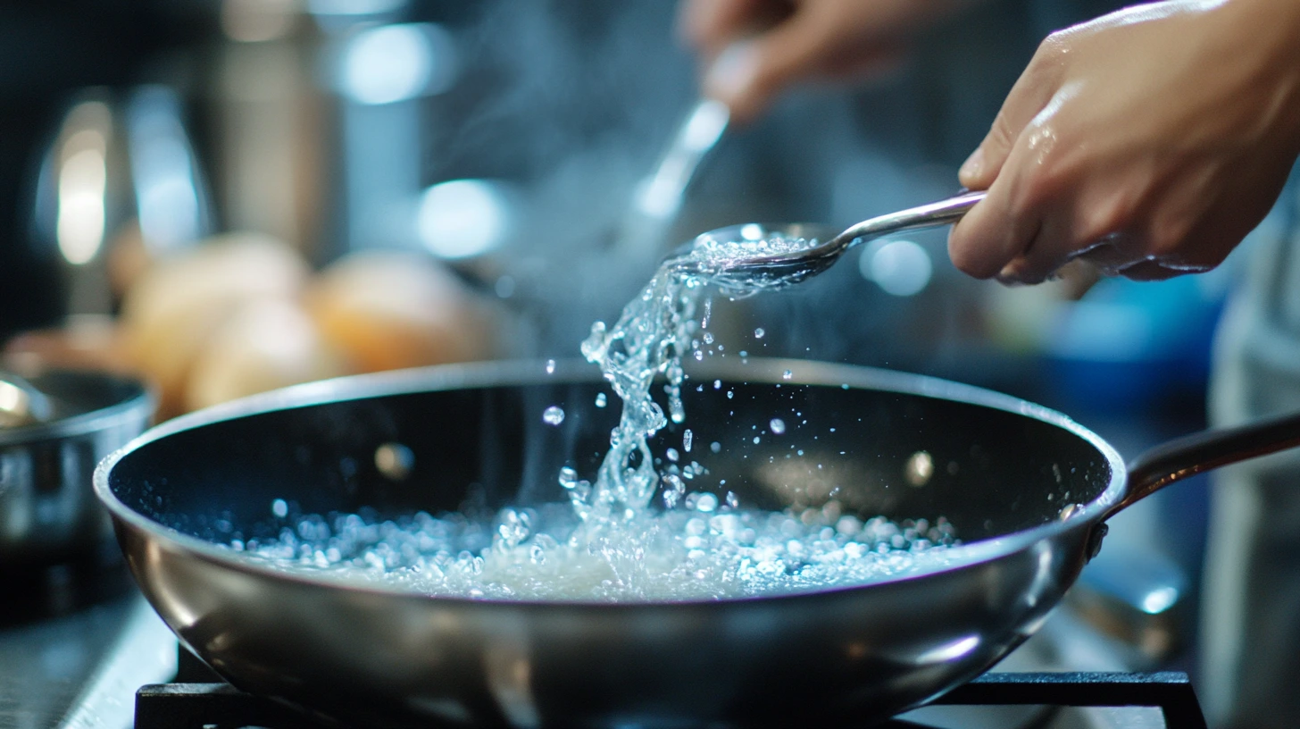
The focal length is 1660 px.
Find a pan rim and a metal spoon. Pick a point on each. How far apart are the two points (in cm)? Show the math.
Pan rim: pixel (585, 373), depth ≈ 51.6 cm
Metal spoon: pixel (804, 255), depth ≈ 41.9 cm
Difference across the image ≈ 6.7 cm
Depth difference = 51.6 - 41.9 = 9.7 cm
Distance = √(difference across the image² + depth difference²) = √(6.7² + 9.7²) = 11.8 cm
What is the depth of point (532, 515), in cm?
50.0
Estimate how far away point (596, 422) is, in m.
0.51
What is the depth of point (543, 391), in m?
0.51
